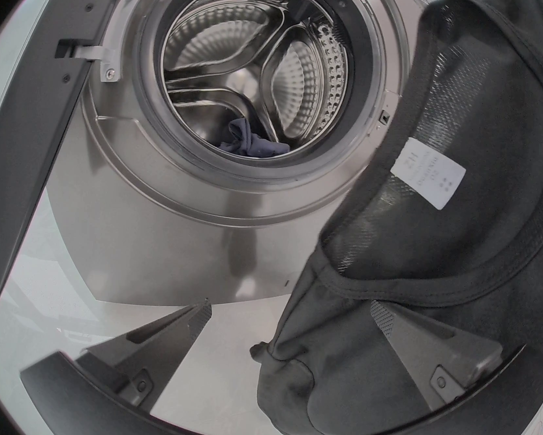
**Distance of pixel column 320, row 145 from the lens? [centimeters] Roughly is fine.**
27cm

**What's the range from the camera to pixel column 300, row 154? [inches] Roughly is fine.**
11in

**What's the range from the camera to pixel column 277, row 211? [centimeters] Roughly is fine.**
27cm

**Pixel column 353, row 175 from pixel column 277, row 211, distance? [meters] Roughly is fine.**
0.15m

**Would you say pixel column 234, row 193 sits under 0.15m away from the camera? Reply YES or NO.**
NO

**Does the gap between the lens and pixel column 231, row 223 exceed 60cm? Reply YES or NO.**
NO

